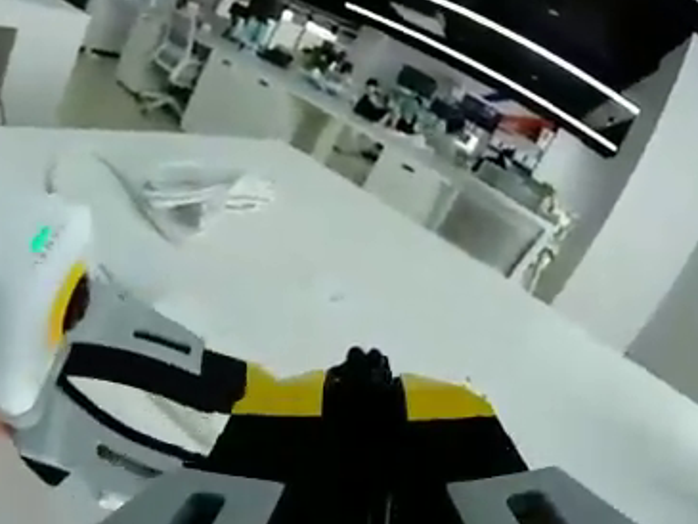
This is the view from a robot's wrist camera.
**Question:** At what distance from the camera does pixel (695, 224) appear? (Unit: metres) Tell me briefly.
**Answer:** In this image, the depth of pixel (695, 224) is roughly 1.919 metres.

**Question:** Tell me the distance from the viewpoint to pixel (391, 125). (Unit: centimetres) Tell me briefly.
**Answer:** From the lens, pixel (391, 125) is about 315.4 centimetres away.

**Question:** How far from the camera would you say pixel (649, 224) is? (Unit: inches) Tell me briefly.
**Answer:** The depth of pixel (649, 224) is 81.1 inches.

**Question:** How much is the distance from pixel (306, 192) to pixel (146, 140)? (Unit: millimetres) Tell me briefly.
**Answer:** Pixel (306, 192) and pixel (146, 140) sit about 343 millimetres from each other.

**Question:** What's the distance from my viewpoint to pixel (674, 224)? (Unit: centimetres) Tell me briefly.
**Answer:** Pixel (674, 224) has a depth from the camera of 198.5 centimetres.

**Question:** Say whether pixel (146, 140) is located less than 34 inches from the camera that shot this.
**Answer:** yes

